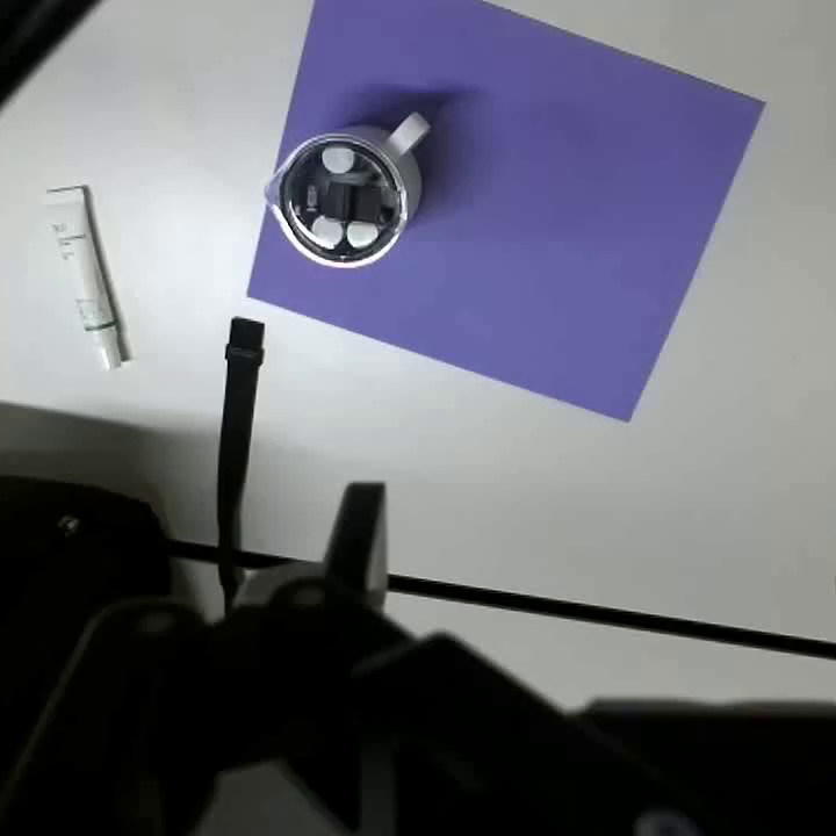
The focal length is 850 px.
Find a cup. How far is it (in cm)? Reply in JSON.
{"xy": [344, 189], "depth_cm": 55.2}
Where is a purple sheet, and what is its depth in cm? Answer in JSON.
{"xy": [581, 152], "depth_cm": 62.4}
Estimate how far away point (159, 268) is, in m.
0.677
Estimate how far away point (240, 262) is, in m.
0.672
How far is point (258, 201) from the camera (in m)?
0.652
